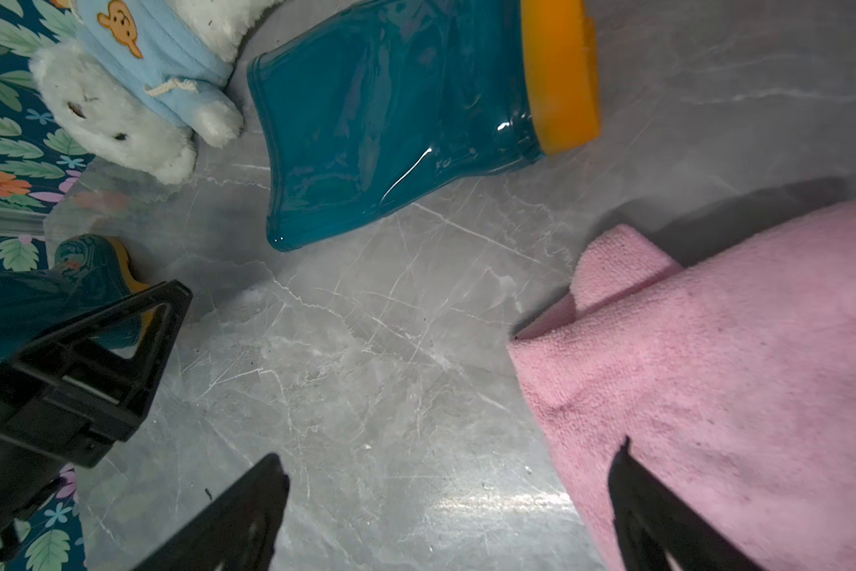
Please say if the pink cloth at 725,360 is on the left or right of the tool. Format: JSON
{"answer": "right"}
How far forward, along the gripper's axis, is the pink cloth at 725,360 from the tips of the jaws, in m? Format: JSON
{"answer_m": 0.062}
